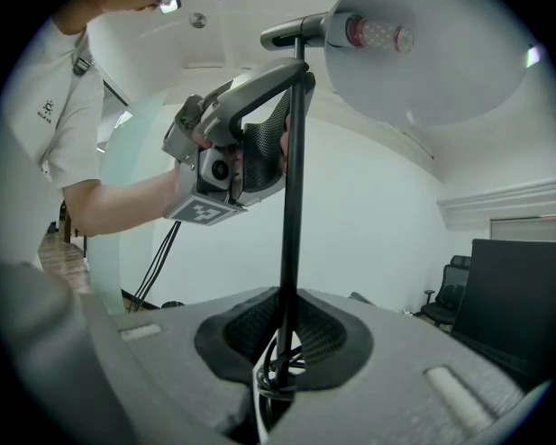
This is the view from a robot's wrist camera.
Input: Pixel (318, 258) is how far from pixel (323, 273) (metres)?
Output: 0.16 m
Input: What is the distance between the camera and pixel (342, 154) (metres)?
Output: 1.34 m
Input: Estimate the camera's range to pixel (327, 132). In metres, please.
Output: 1.34 m
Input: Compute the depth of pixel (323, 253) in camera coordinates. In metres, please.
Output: 1.26 m
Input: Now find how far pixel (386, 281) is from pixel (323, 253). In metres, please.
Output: 0.95 m
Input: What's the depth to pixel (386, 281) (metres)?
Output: 1.29 m
